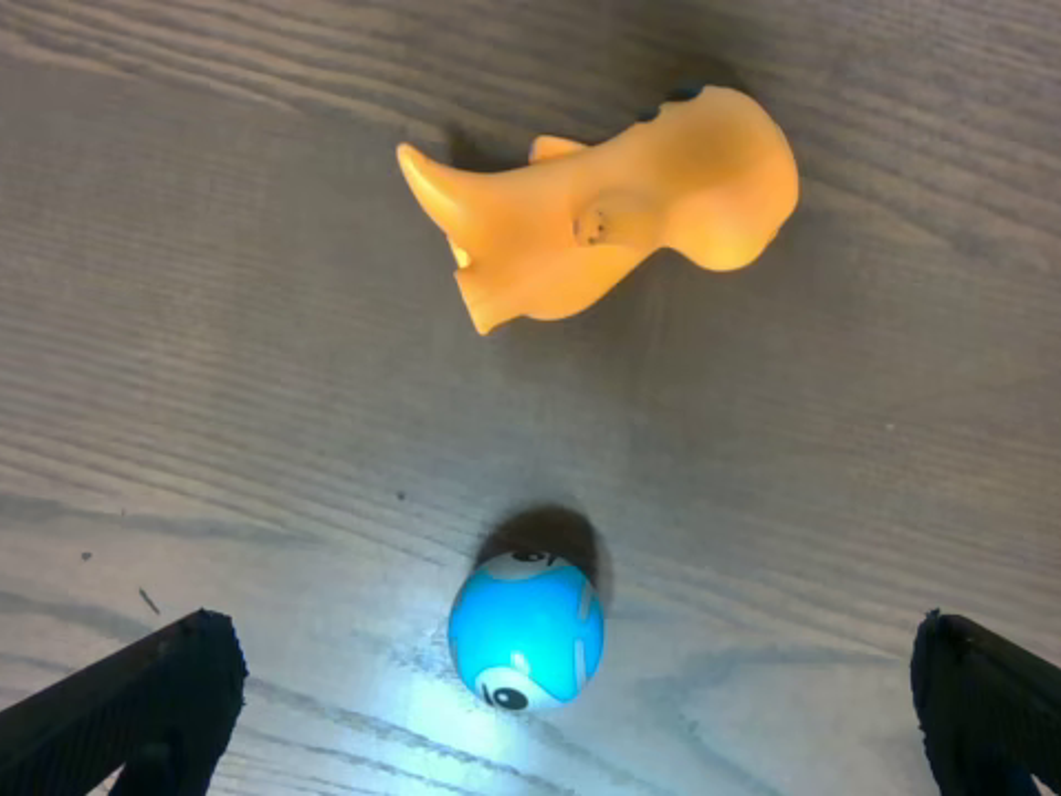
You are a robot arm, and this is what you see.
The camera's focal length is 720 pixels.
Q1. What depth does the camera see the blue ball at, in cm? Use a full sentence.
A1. By my estimate, the blue ball is 25.1 centimetres from the camera.

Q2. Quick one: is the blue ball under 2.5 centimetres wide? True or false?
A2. false

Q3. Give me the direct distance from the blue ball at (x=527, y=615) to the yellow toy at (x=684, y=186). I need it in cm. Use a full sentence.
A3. Measured point to point, the blue ball at (x=527, y=615) and the yellow toy at (x=684, y=186) are 16.2 centimetres apart.

